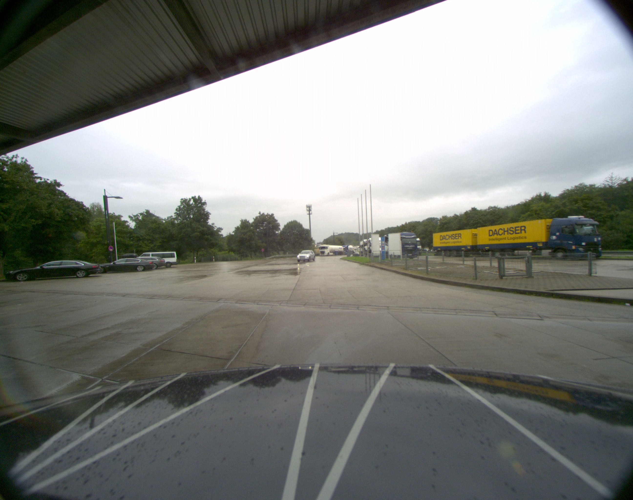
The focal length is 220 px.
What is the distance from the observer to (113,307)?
736 centimetres

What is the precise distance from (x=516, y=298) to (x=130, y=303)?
1292 cm

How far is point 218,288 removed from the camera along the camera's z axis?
416 inches

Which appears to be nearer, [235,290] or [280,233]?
[235,290]

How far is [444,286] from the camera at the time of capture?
926 centimetres

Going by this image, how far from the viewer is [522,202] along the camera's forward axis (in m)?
39.7

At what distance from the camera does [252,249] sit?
54.8 m

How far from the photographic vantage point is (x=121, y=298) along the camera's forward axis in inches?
345

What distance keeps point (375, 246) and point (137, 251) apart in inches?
1566

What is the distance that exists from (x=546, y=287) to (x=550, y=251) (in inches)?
797

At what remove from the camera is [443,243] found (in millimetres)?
35669

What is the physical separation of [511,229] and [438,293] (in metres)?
24.6

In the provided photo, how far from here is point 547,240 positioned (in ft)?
70.9

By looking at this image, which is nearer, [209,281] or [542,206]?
[209,281]

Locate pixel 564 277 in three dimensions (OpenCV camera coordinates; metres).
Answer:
(10.19, 1.03, 9.17)

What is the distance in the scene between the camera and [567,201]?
120ft

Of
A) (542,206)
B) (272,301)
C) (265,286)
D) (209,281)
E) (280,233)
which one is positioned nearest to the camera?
(272,301)

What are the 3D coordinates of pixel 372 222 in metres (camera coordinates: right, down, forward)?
(7.16, -3.95, 29.07)

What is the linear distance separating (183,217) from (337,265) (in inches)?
1335

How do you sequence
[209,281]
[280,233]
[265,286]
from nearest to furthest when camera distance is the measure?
[265,286] → [209,281] → [280,233]

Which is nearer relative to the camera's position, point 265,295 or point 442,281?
point 265,295

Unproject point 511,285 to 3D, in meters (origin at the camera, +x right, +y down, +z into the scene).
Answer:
(7.03, 1.20, 8.09)

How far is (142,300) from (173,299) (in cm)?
115
